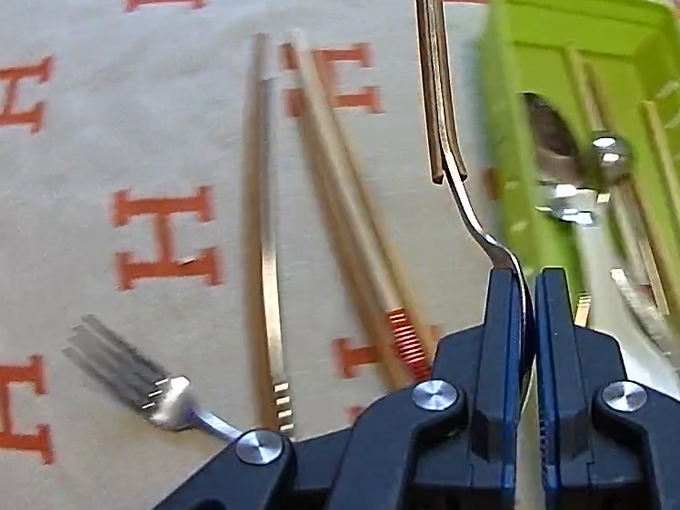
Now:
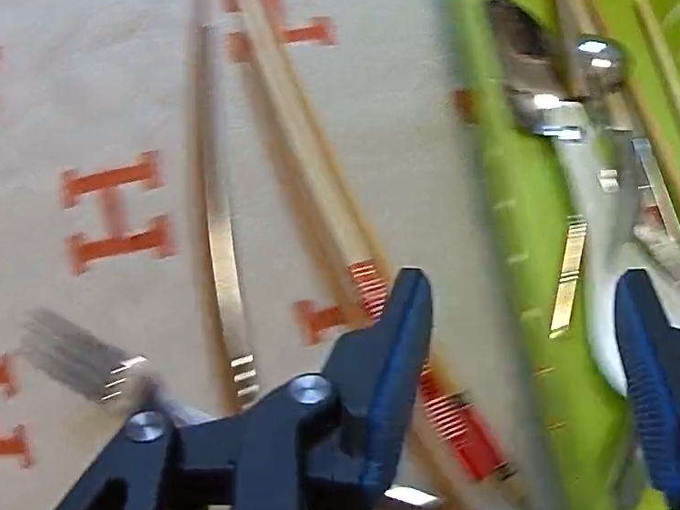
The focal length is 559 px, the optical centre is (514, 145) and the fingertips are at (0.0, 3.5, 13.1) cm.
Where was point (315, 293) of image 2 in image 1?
[352, 332]
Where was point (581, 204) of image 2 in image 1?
[589, 278]
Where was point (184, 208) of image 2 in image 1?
[234, 243]
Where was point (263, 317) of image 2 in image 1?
[299, 350]
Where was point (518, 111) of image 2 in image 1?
[543, 197]
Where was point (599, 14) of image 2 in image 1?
[609, 110]
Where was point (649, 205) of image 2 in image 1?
[643, 283]
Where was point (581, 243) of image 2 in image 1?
[587, 311]
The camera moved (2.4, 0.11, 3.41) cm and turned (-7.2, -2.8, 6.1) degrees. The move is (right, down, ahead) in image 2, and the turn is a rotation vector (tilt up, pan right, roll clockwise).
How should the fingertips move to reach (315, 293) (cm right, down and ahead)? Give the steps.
Match in image 1: (352, 332)
Lens distortion: noticeable, but triangulation still works here
With the camera's turn undone = (352, 332) rotated by (7.2, 2.8, -6.1) degrees = (402, 269)
Shift in x = 402 − 315 = 87 px
Pixels from centre = 402 − 514 = -112 px
Depth = (focal length × move right − pixels from centre × move ahead) ÷ shift = (559 × 2.4 − (-112) × 3.41) ÷ 87 = (1341.6 − (-381.92)) ÷ 87 = 1723.52 ÷ 87 = 19.8 cm
Right of the camera ≈ -7.6 cm
Down from the camera ≈ 5.6 cm
From the fingertips = (right, down, depth) − fingertips = (-7.6, 5.6, 19.8) − (0.0, 3.5, 13.1) = (-7.6, 2.1, 6.7) cm
Between the fingers? no
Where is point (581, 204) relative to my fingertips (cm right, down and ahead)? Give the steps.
Match in image 1: (589, 278)
Lens distortion: small
With the camera's turn undone = (589, 278) rotated by (7.2, 2.8, -6.1) degrees = (625, 196)
Shift in x = 625 − 581 = 44 px
Pixels from centre = 625 − 514 = 111 px
Depth = (focal length × move right − pixels from centre × move ahead) ÷ shift = (559 × 2.4 − 111 × 3.41) ÷ 44 = (1341.6 − 378.51) ÷ 44 = 963.09 ÷ 44 = 21.9 cm
Right of the camera = (x − centre x) × depth ÷ focal length = (581 − 514) × 21.9 ÷ 559 = 2.6 cm
Down from the camera = (y − centre y) × depth ÷ focal length = (204 − 145) × 21.9 ÷ 559 = 2.3 cm
From the fingertips = (right, down, depth) − fingertips = (2.6, 2.3, 21.9) − (0.0, 3.5, 13.1) = (2.6, -1.2, 8.8) cm
Between the fingers? no
